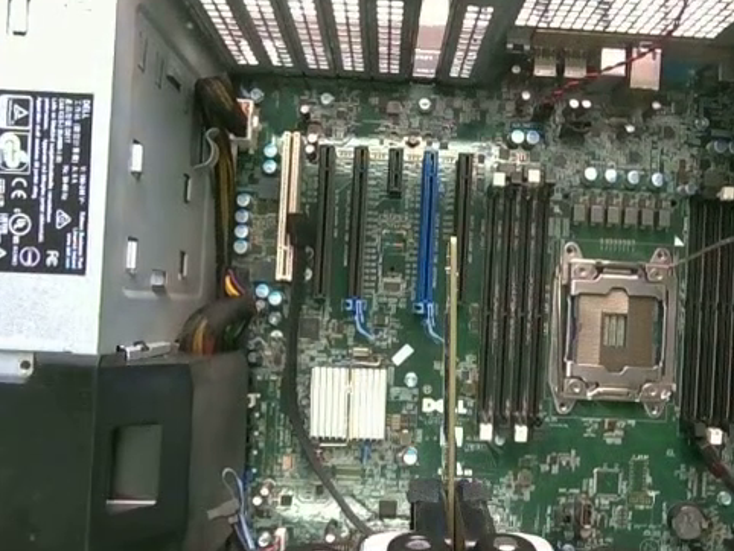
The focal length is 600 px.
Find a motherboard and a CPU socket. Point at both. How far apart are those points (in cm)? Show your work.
Motherboard: pixel (576, 197), depth ~ 36.3 cm
CPU socket: pixel (612, 314), depth ~ 36.1 cm
Gap in the image plane ~ 7.4 cm
Depth gap = 36.3 - 36.1 = 0.2 cm
Distance = sqrt(gap in the image plane**2 + depth gap**2) = sqrt(7.4**2 + 0.2**2) = 7.4 cm
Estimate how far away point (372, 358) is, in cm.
35.9
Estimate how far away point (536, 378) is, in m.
0.359
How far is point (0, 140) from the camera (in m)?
0.209
